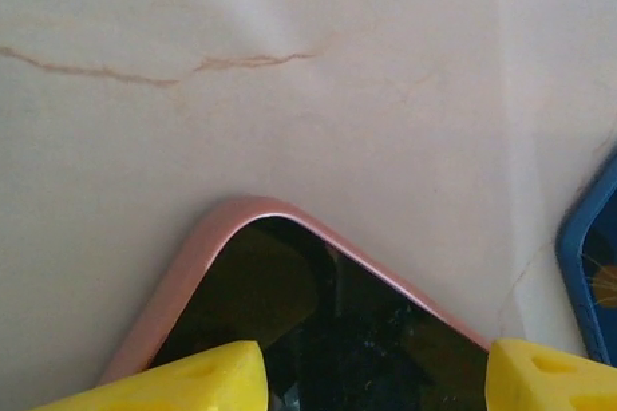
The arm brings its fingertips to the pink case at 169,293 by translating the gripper 3.5 cm left, 1.3 cm up and 0.3 cm forward.
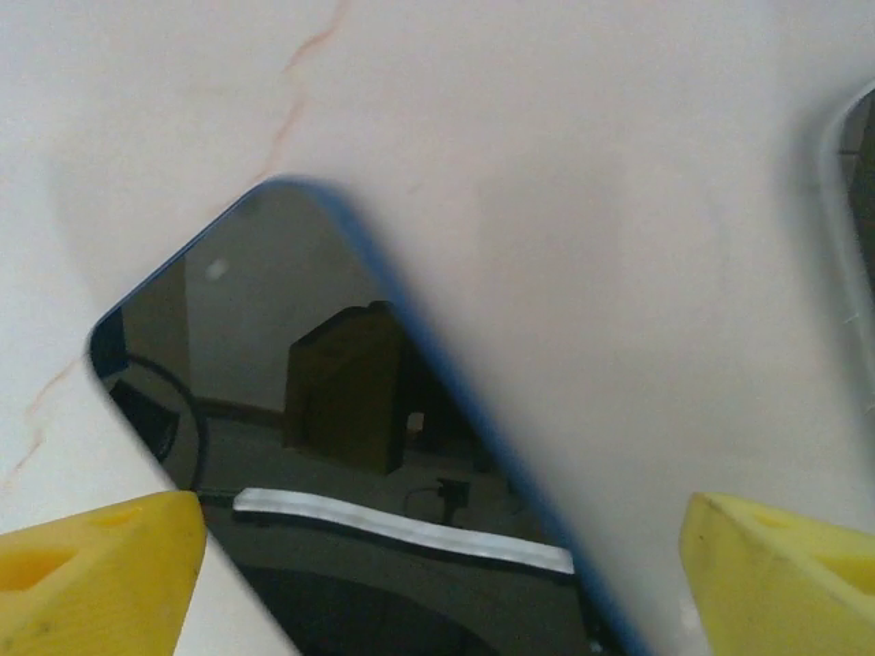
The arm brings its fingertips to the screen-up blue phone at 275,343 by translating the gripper 3.5 cm left, 1.9 cm up and 2.9 cm forward.
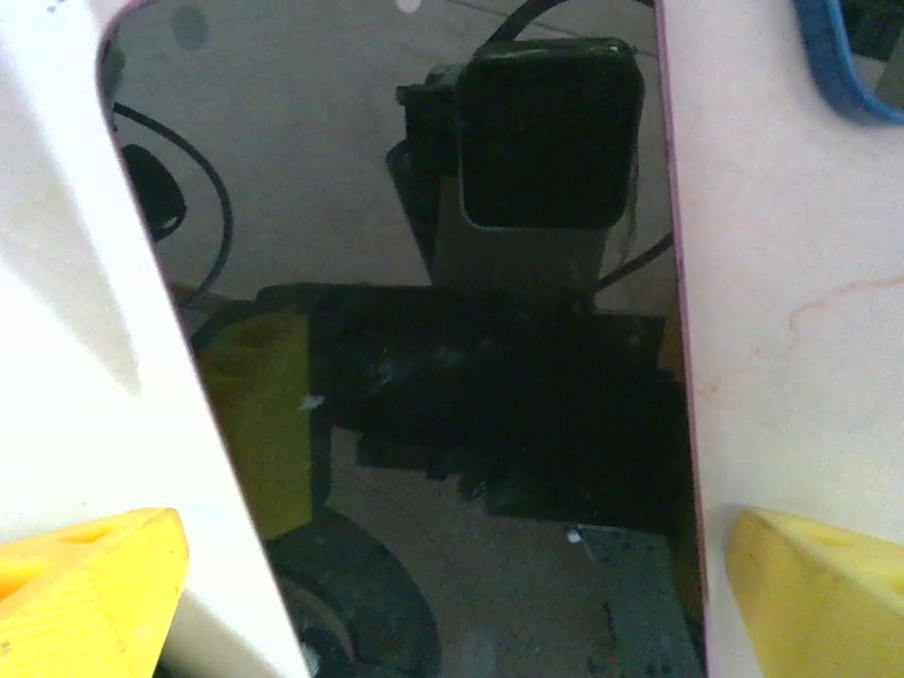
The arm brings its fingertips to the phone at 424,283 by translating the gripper 0.5 cm left, 4.1 cm up and 1.3 cm forward.
